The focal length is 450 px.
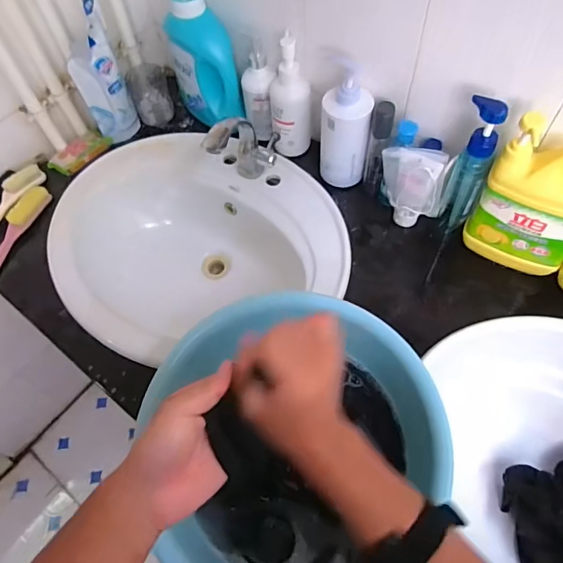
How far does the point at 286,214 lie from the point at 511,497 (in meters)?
0.542

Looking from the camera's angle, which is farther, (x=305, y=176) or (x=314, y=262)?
(x=305, y=176)

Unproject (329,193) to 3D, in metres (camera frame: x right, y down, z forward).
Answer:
(0.087, -0.160, 0.809)

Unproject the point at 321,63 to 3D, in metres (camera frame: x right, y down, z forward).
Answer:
(0.067, -0.369, 0.743)

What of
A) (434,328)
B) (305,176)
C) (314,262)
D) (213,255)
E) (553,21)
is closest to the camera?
(553,21)

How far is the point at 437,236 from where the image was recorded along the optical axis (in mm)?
770

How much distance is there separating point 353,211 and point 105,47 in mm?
537

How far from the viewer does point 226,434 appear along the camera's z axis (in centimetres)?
57.7

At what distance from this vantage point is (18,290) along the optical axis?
2.429 ft

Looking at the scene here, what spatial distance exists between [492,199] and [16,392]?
1.255 meters

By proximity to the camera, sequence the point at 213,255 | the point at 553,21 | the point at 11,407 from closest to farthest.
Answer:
the point at 553,21 → the point at 213,255 → the point at 11,407

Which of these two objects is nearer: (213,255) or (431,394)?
(431,394)

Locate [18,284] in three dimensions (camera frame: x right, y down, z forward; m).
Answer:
(-0.437, 0.004, 0.747)

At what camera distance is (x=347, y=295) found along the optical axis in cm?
71.6

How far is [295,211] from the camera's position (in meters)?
0.791

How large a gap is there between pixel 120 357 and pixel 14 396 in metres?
0.757

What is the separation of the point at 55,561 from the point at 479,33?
0.694m

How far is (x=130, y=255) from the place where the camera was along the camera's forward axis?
821mm

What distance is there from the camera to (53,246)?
0.775m

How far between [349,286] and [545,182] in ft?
1.008

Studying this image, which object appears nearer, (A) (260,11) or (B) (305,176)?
(A) (260,11)

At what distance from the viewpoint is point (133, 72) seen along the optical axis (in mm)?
891

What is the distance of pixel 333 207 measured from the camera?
784 millimetres
